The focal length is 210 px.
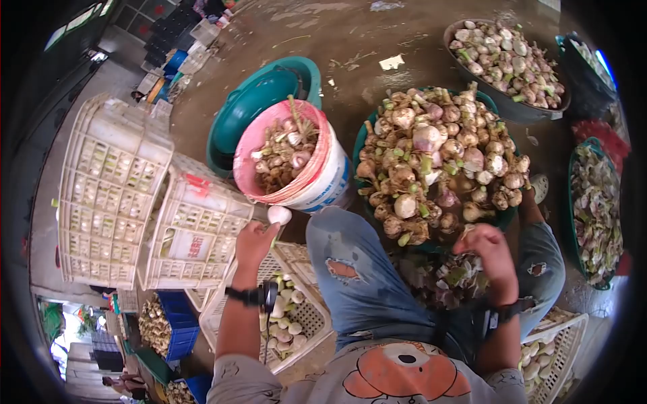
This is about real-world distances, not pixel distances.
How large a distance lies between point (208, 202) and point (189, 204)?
0.057m

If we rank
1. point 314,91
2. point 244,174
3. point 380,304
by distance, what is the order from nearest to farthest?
point 380,304, point 244,174, point 314,91

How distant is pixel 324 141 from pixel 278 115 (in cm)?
24.2

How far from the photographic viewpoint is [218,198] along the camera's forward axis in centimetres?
51.1

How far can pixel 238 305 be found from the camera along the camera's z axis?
0.324 meters

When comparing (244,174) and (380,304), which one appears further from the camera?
(244,174)

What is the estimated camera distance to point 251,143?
626 mm

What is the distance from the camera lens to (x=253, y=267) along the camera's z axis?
36.9 centimetres

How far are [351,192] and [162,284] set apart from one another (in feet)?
2.396

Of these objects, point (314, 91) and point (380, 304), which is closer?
point (380, 304)

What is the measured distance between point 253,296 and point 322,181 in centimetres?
32.6

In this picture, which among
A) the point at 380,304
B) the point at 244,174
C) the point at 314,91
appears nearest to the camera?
the point at 380,304

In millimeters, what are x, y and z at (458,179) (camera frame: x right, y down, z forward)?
(421, -78, 526)

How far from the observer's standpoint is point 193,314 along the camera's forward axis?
1048mm

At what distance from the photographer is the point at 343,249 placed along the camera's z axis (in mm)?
434

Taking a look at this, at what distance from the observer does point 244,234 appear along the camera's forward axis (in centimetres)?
41.5

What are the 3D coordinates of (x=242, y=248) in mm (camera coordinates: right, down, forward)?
(-157, 89, 393)

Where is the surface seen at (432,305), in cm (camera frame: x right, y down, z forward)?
(36.3, 32.7, 54.3)

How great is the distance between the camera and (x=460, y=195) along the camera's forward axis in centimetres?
51.5

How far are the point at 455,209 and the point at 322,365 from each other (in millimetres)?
771

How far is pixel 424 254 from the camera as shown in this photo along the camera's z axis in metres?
0.566

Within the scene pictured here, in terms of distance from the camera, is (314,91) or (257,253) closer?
(257,253)

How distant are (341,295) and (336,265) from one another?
68 millimetres
